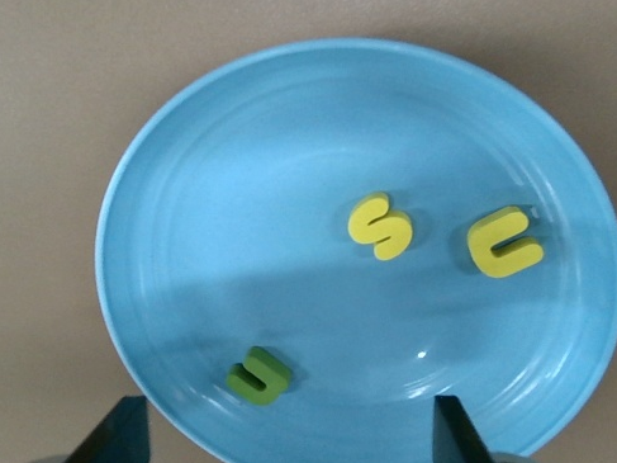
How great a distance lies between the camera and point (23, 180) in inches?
8.43

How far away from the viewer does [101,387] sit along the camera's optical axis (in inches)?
10.06

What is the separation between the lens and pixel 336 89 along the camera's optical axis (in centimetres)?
16.8

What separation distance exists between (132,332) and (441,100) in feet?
0.507

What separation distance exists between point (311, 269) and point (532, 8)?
124 mm

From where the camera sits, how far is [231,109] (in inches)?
6.93

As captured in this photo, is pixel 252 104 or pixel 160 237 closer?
pixel 252 104

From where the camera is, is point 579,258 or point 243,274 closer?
point 579,258

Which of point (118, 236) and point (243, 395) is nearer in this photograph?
point (118, 236)

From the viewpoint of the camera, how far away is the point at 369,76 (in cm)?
16.1

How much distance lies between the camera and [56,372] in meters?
0.256

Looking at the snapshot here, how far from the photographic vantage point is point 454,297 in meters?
0.197

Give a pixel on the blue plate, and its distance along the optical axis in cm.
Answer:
(205, 228), 20.2 cm

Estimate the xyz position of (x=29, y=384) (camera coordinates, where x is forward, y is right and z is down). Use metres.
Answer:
(0.263, -0.147, 0.081)

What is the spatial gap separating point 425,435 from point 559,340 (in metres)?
0.074

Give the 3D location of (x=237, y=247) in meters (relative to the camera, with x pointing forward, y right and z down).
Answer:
(0.204, -0.029, 0.007)

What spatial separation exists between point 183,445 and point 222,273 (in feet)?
0.376

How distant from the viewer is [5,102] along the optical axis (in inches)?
7.90
